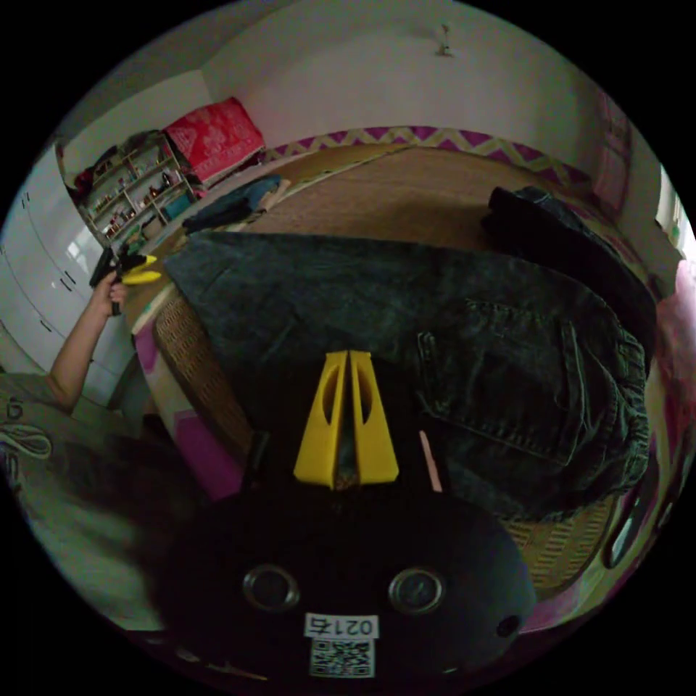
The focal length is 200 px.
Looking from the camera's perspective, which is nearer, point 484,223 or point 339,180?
point 484,223

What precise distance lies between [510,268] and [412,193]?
1.479ft

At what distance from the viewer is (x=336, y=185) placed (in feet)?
2.20

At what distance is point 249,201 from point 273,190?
0.563 ft

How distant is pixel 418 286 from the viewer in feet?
1.02

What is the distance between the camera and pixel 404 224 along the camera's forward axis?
0.43 meters

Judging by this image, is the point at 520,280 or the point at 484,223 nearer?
the point at 520,280

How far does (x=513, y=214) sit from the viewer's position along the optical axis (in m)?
0.29

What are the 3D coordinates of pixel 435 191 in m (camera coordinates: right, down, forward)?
(0.285, -0.539, 0.529)

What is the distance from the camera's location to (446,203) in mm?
473

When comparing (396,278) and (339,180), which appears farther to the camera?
(339,180)

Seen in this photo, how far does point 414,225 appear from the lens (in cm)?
42.4

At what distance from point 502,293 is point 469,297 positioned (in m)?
0.06

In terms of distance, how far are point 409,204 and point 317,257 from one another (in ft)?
1.13

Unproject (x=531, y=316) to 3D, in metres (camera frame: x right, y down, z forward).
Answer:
(0.273, -0.055, 0.236)

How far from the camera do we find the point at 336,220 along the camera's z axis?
0.49 metres

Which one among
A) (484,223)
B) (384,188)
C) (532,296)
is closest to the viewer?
(532,296)

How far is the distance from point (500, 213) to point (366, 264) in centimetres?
34.4

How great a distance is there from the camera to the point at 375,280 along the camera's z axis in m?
0.34

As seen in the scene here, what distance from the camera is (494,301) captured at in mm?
266

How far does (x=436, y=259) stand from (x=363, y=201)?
0.39m

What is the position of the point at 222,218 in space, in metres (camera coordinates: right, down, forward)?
(-0.525, -0.552, 0.642)

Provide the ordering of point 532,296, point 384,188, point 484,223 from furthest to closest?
point 384,188 → point 484,223 → point 532,296
